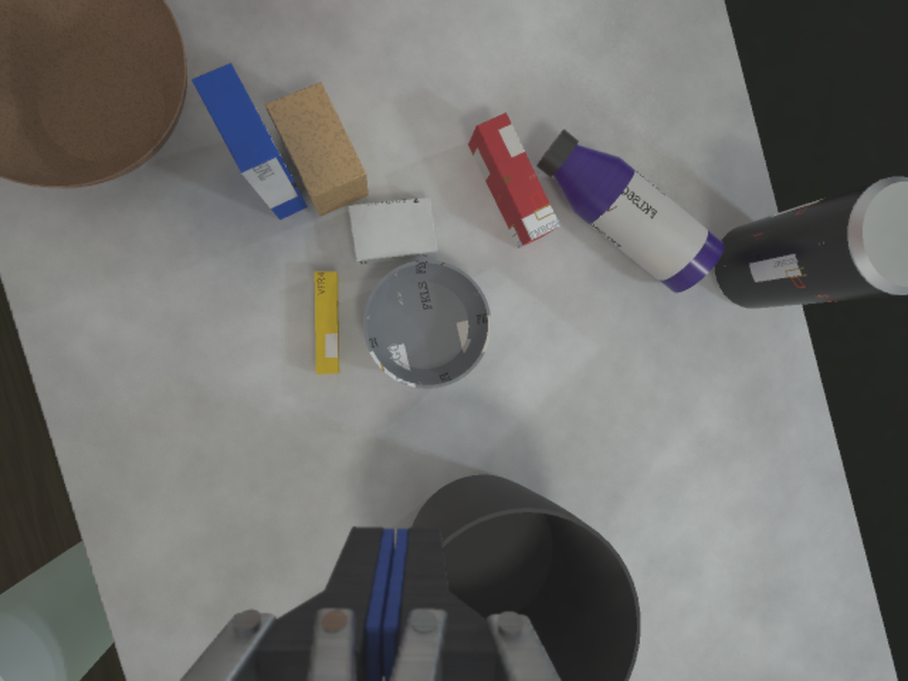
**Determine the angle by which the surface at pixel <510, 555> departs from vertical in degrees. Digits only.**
90

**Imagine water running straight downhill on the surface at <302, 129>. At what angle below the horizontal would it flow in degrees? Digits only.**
0

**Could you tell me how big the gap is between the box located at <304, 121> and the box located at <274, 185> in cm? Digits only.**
0.4

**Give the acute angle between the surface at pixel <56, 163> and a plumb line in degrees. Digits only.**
36

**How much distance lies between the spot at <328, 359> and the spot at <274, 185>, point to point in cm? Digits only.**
11.6

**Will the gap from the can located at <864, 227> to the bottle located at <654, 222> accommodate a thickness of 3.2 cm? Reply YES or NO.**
NO.

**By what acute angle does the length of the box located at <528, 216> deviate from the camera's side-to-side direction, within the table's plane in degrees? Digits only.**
63

